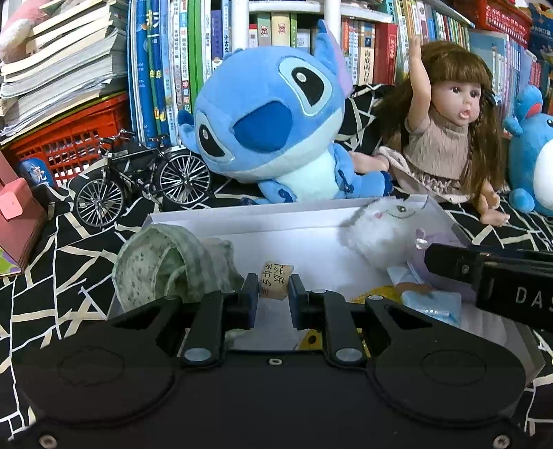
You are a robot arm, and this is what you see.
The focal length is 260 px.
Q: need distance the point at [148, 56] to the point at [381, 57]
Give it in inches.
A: 12.4
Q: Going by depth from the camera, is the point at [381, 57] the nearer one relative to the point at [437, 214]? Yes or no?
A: No
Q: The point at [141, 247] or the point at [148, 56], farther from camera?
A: point at [148, 56]
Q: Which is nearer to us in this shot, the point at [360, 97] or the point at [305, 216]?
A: point at [305, 216]
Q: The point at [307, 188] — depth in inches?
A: 9.8
